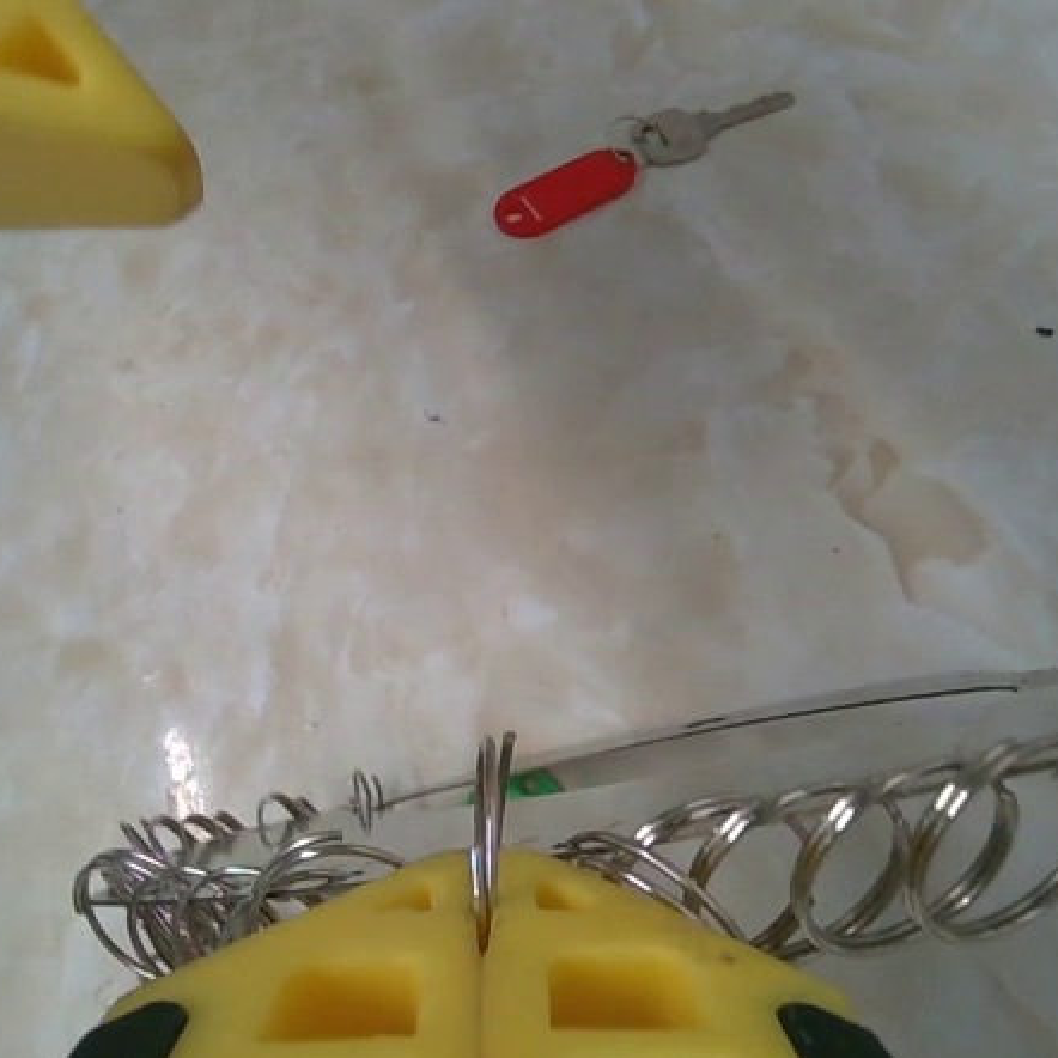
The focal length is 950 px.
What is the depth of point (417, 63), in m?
0.354
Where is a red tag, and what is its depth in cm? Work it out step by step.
Position in the image: (602, 175)
Edges: (498, 227), (635, 158)
Span in pixels = sqrt((635 - 498)**2 + (227 - 158)**2) = 153 px
True span ~ 5.0 cm
Depth = focal length * true span / span in pixels = 950 * 5.0 / 153 = 31.0 cm
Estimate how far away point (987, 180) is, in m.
0.277
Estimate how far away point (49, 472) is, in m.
0.284
